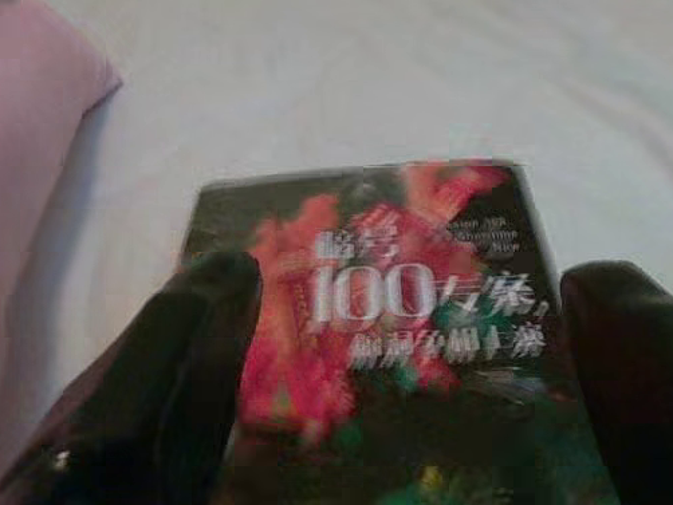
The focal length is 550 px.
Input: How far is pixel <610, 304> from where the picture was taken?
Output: around 81 mm
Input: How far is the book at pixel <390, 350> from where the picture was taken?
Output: around 153 mm
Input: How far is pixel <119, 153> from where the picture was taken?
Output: around 288 mm
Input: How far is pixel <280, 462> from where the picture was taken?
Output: around 140 mm
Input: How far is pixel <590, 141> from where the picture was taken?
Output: around 266 mm
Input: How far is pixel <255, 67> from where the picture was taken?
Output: around 342 mm
